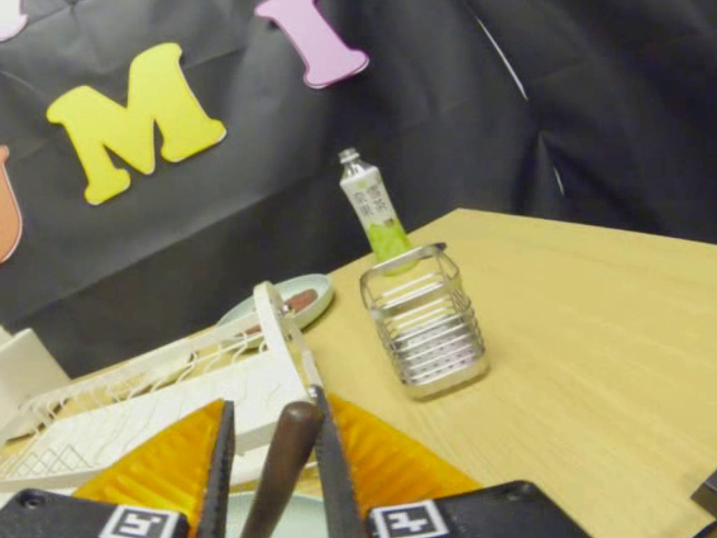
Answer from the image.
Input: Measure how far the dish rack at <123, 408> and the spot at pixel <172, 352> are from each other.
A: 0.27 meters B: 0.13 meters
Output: B
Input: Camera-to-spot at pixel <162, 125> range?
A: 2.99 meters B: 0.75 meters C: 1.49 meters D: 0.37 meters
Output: B
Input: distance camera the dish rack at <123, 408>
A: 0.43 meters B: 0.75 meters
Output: A
